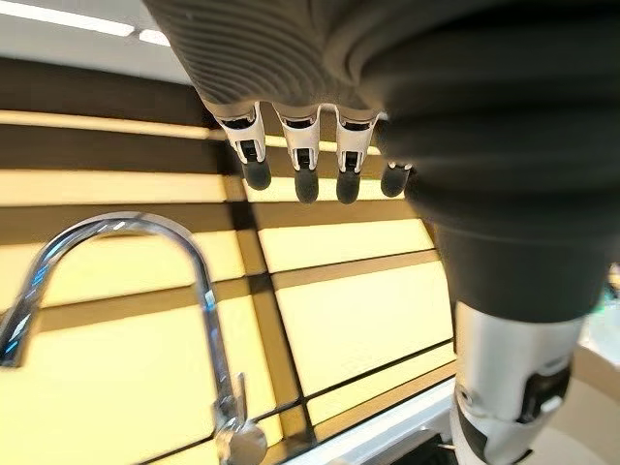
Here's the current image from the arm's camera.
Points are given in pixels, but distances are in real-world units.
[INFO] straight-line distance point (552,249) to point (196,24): 9.6 cm
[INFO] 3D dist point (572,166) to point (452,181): 2.2 cm
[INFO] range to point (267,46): 7.2 cm
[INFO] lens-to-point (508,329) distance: 8.9 cm
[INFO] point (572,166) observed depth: 5.5 cm
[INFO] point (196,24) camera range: 6.9 cm
